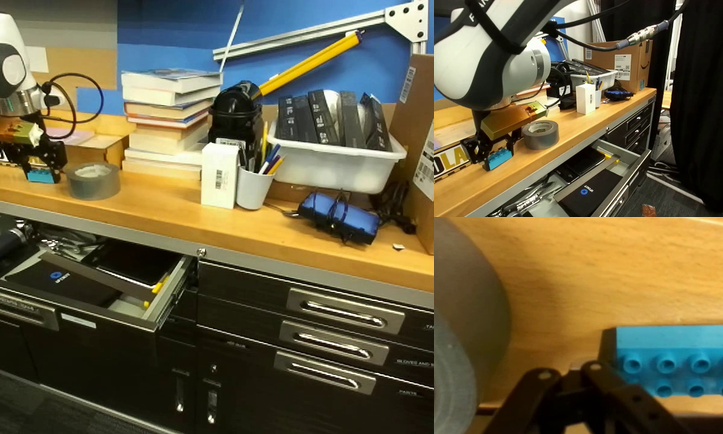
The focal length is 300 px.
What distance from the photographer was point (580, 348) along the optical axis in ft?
0.555

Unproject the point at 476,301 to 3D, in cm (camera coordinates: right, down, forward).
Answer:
(-4.1, -1.0, 13.2)

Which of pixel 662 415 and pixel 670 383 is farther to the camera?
pixel 670 383

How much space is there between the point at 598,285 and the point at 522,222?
43 mm

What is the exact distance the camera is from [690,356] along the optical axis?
136 mm

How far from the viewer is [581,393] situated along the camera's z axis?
4.51 inches

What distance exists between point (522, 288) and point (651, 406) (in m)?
0.092

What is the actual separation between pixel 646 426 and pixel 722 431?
2.4 centimetres

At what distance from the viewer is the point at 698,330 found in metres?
0.146

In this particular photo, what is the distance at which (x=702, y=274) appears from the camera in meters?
0.137

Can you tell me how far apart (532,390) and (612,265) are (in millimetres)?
69

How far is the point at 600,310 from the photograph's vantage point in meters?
0.155

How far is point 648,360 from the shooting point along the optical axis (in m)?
0.140

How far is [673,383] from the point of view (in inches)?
5.67

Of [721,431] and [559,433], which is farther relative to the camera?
[559,433]

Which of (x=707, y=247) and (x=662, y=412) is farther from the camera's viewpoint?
(x=707, y=247)

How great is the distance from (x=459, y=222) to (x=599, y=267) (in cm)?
6.2

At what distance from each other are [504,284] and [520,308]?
14 millimetres

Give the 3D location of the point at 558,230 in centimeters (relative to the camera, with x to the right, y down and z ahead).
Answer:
(-0.8, -4.1, 13.6)

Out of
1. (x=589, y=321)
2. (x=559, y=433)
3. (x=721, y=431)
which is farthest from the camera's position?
(x=589, y=321)

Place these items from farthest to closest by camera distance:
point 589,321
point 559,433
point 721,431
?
1. point 589,321
2. point 559,433
3. point 721,431

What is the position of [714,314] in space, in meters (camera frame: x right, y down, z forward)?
(0.070, -0.006, 0.148)

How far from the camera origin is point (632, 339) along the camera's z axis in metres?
0.145
